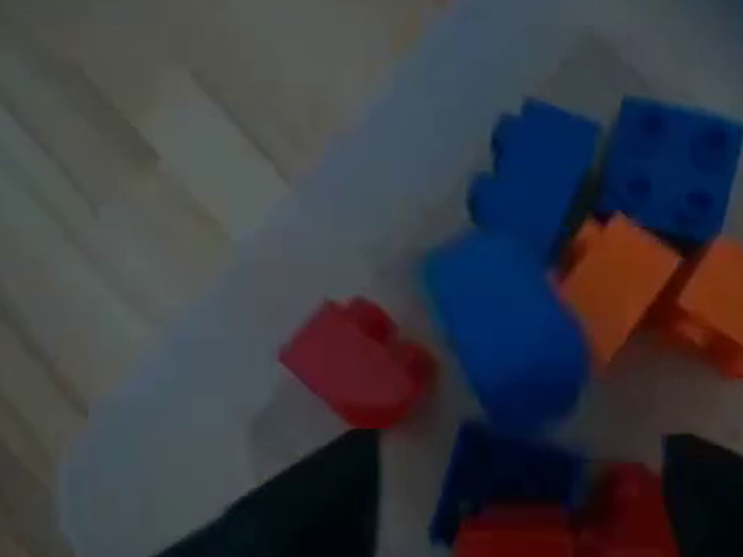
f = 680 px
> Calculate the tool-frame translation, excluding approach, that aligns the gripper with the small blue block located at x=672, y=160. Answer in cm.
You'd move 3.9 cm to the right and 3.8 cm up.
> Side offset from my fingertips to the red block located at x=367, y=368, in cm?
About 3.4 cm to the left.
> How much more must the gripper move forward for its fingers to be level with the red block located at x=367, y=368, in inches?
2.0 in.
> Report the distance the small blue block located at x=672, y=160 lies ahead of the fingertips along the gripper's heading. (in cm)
7.6 cm in the pointing direction.
